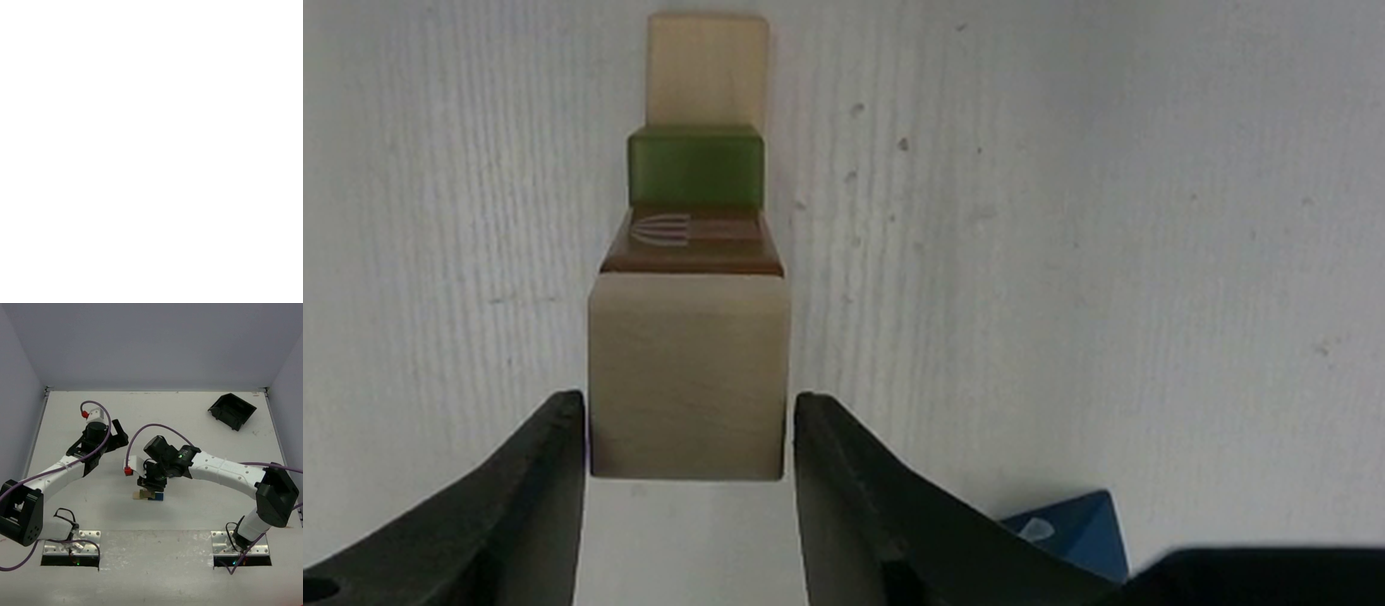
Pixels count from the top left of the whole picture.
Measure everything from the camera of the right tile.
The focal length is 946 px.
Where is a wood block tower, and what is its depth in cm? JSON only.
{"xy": [699, 162], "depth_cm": 20.6}
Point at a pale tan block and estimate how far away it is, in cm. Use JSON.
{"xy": [686, 377], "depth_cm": 13.8}
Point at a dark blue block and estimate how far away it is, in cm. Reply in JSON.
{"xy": [1068, 530], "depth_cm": 26.0}
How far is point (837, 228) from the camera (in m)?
0.25
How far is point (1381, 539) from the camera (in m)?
0.28
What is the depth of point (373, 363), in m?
0.26
